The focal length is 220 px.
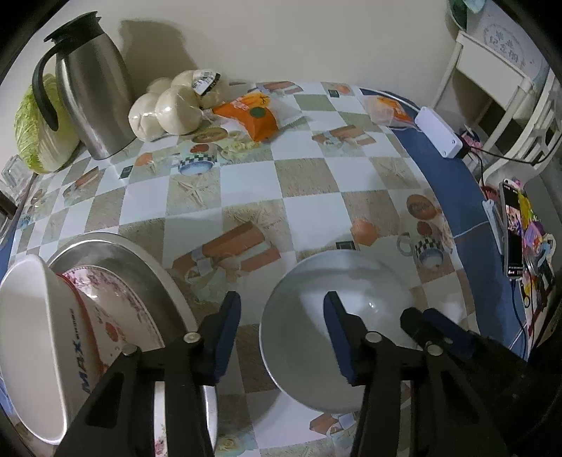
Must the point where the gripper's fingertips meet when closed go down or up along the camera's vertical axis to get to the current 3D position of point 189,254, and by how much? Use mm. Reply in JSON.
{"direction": "up", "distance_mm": 22}

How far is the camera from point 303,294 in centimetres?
15.5

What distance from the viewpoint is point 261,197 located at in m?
0.230

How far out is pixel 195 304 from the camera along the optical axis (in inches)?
7.06

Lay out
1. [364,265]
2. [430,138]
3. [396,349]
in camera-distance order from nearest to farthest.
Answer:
[396,349]
[364,265]
[430,138]

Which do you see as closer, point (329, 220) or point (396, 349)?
point (396, 349)

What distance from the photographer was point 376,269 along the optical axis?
0.152 m

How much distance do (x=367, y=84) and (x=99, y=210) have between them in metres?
0.578

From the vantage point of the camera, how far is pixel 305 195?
23.4 cm

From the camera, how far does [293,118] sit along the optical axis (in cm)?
27.3

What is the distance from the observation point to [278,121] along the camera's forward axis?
26.5 centimetres

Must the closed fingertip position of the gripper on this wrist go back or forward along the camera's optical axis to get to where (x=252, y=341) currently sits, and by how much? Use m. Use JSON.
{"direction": "forward", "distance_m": 0.039}

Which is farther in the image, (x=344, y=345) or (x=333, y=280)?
(x=333, y=280)

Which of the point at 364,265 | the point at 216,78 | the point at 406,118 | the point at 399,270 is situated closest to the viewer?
the point at 364,265

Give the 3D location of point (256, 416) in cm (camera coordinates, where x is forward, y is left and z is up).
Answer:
(14.0, 2.1, -15.0)

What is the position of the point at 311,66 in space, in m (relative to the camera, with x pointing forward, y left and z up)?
(0.331, -0.064, 0.360)

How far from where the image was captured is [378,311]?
0.152 meters

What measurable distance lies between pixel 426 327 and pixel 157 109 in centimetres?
37.8

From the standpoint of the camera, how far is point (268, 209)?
224mm

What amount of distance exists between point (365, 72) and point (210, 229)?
0.471 metres

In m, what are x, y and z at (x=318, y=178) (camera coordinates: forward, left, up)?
(0.246, -0.045, 0.075)

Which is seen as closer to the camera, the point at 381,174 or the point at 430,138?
the point at 381,174

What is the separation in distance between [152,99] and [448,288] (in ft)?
1.538

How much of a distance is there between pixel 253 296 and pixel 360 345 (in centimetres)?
12.7

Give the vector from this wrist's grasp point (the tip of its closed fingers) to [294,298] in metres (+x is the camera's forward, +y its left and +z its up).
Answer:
(0.022, -0.011, -0.007)

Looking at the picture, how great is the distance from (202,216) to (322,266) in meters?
0.137

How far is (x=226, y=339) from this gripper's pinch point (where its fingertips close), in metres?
0.053
